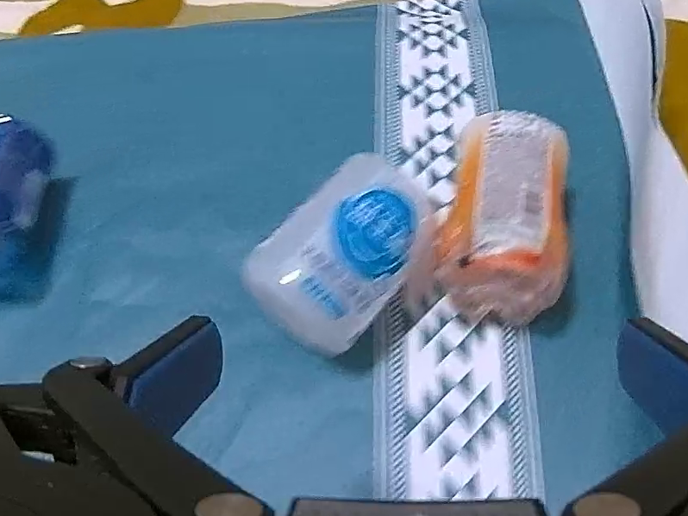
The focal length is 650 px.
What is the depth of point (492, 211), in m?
0.27
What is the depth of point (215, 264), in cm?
32.2
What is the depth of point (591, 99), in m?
0.39
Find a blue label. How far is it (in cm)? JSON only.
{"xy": [340, 254], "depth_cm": 25.9}
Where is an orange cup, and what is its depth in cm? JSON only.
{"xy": [506, 229], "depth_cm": 26.5}
